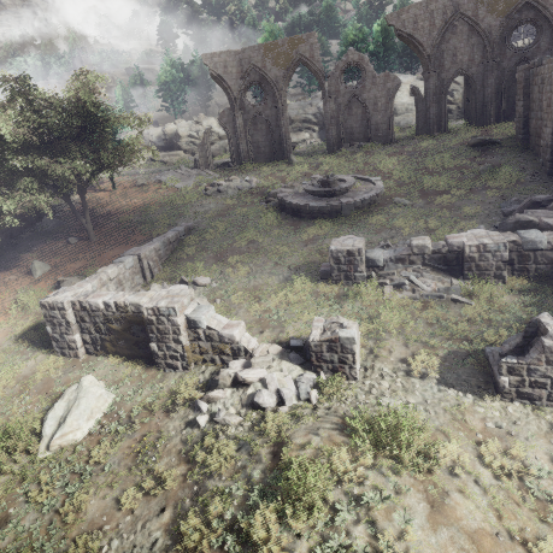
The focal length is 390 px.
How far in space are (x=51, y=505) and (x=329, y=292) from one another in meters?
10.9

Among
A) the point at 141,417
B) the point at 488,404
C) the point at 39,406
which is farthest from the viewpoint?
the point at 39,406

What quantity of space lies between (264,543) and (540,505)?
5.55 m

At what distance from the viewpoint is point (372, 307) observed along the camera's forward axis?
14.4m

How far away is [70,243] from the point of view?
23.6 m

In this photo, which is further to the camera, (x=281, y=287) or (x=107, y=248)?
(x=107, y=248)

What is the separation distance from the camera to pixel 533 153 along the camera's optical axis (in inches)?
933

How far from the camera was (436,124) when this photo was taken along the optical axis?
104 feet

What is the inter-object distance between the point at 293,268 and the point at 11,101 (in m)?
16.6

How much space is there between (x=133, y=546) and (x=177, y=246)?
48.6 ft

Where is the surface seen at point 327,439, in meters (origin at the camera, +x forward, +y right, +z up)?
(9.24, 1.08, -3.60)

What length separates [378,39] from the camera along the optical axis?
170 ft

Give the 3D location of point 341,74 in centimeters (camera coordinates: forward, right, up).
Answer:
(3074, 522, 1658)

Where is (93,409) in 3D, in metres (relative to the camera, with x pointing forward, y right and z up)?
(11.93, -5.76, -4.10)

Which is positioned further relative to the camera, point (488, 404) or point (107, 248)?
point (107, 248)

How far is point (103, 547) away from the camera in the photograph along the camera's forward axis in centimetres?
857

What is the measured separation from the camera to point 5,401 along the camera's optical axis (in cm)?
1267

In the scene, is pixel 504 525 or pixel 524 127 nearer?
pixel 504 525

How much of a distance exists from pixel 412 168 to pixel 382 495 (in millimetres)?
21806

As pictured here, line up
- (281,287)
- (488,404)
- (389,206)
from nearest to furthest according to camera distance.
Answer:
(488,404) → (281,287) → (389,206)

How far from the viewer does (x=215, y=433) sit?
1052 cm

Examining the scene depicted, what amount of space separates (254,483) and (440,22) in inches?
1311

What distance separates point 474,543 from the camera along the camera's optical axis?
786 cm
